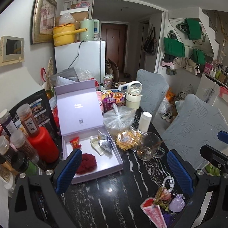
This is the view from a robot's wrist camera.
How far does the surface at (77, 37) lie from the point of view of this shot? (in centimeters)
89
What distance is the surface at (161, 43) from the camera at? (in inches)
59
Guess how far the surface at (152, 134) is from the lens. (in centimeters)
42
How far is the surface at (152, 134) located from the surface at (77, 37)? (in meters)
1.17
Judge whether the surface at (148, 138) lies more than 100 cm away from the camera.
No
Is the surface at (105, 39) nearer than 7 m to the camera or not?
Yes
